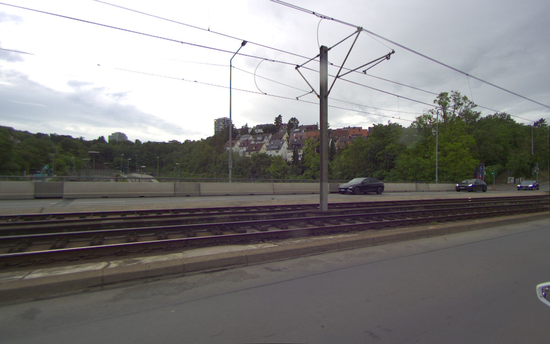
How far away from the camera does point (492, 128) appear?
262 feet

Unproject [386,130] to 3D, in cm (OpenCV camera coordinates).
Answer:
(2485, -955, 6387)

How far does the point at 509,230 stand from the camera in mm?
7862

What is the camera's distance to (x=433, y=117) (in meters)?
48.2

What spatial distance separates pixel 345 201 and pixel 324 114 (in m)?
5.82

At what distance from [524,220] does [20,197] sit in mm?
21942

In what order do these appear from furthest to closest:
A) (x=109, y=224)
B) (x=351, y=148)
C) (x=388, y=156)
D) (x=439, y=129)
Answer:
(x=351, y=148), (x=388, y=156), (x=439, y=129), (x=109, y=224)

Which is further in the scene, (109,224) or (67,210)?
(67,210)

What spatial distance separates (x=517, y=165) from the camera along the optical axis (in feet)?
217

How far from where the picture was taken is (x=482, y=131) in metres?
70.1

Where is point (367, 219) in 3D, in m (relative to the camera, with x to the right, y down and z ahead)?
(3.14, 1.50, 9.81)

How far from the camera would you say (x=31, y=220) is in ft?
25.2

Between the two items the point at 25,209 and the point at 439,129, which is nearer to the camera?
the point at 25,209

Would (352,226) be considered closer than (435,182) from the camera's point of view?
Yes

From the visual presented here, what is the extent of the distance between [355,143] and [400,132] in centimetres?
1059

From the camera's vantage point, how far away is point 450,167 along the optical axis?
42.3m

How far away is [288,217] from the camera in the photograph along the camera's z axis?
29.5ft

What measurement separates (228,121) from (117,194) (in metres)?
9.95

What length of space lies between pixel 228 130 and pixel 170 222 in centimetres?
1593

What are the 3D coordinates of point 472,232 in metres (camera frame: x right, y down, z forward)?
(5.09, 1.47, 7.35)

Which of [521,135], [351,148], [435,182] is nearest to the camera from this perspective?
[435,182]

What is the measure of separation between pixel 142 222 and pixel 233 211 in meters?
3.31

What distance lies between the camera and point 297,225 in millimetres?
8477
